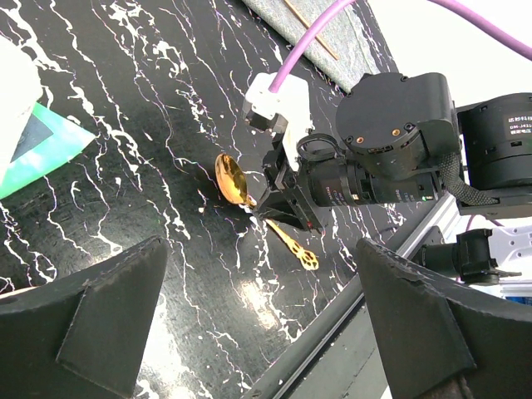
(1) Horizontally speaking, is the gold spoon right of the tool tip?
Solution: No
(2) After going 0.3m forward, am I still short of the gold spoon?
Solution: No
